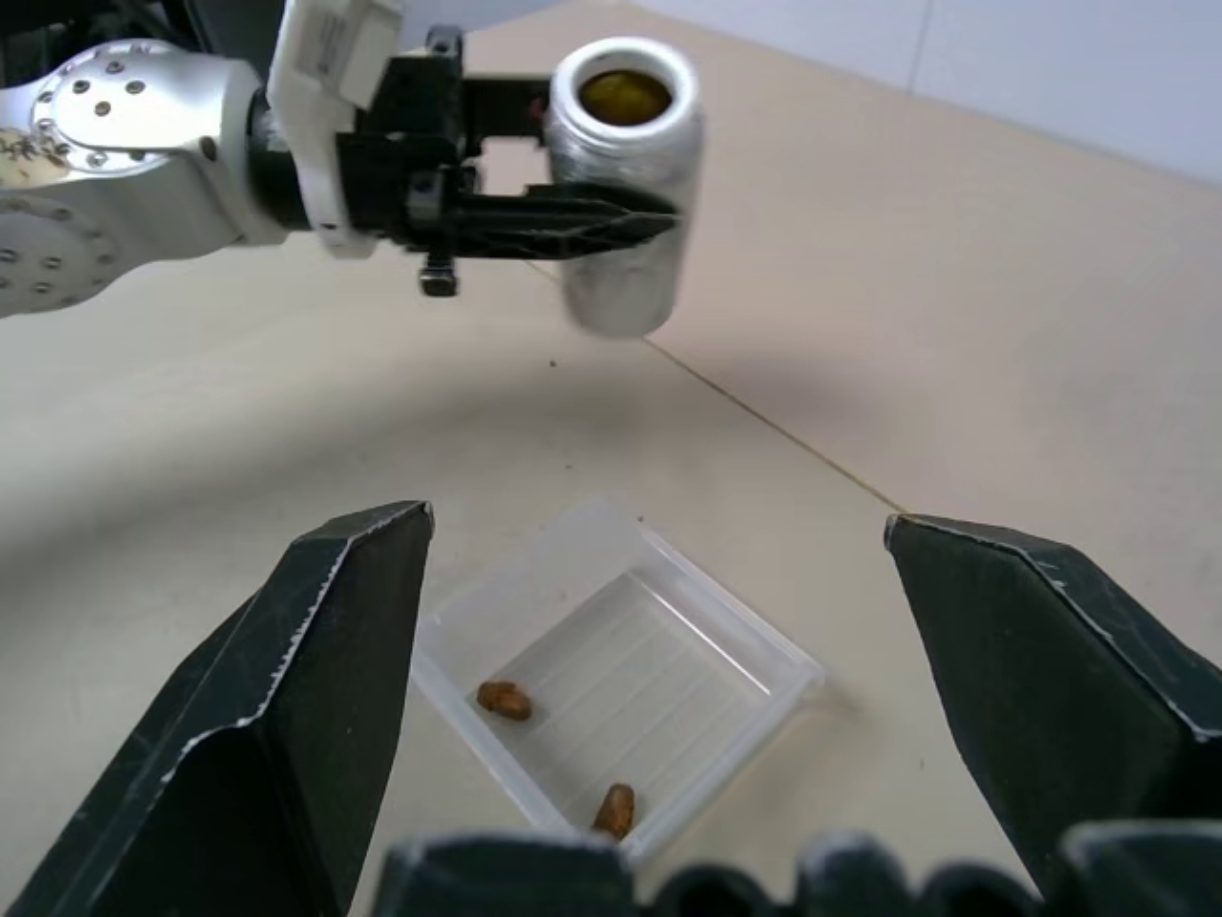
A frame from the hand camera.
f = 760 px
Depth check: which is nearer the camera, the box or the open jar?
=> the open jar
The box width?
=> around 116mm
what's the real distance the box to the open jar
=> around 168mm
